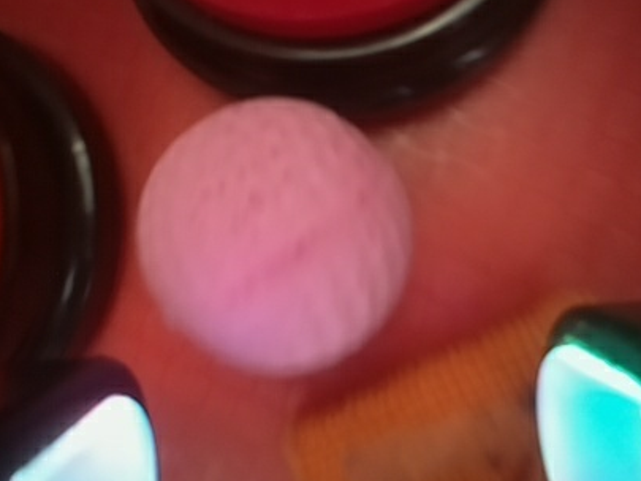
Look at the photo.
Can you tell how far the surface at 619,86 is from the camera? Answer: It's about 91mm away.
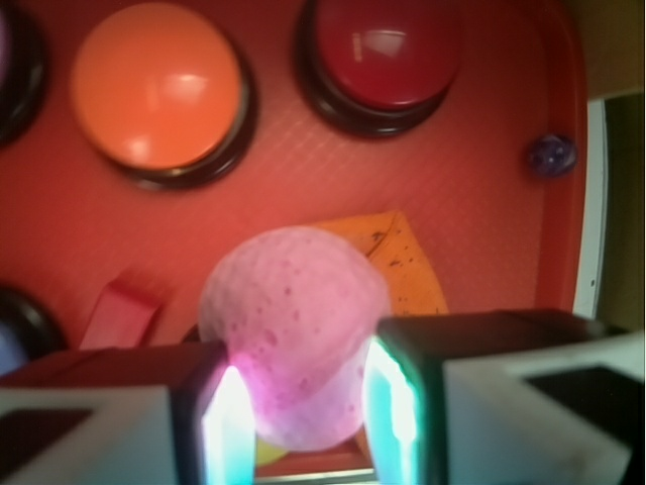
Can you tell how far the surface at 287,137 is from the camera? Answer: It's about 172mm away.
